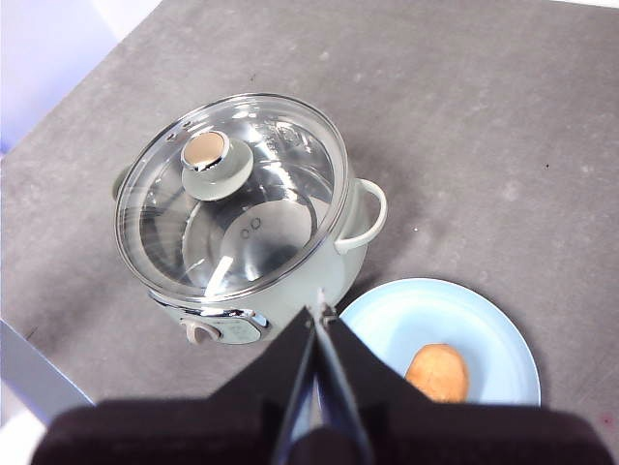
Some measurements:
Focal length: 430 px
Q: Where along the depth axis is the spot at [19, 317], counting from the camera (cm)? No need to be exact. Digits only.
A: 58
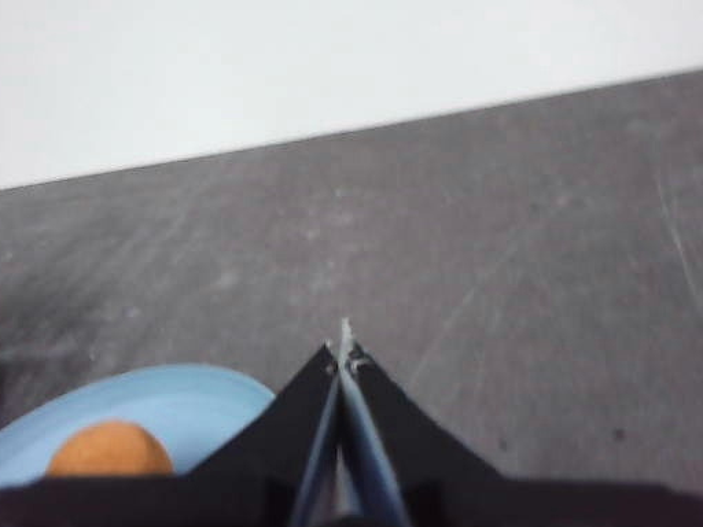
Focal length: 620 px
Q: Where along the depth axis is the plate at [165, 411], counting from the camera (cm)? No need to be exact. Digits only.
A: 36
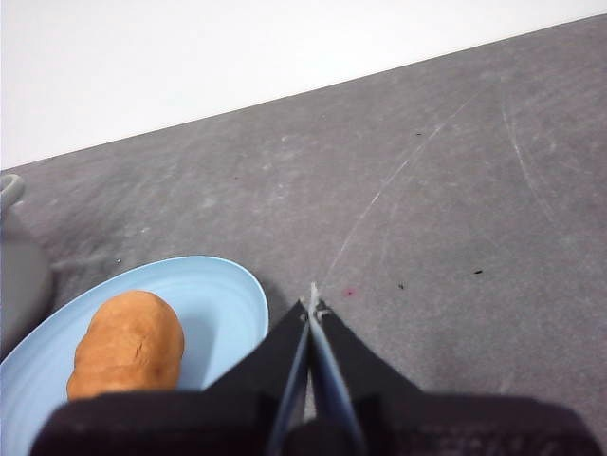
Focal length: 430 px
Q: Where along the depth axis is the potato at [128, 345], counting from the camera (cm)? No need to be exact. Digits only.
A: 24
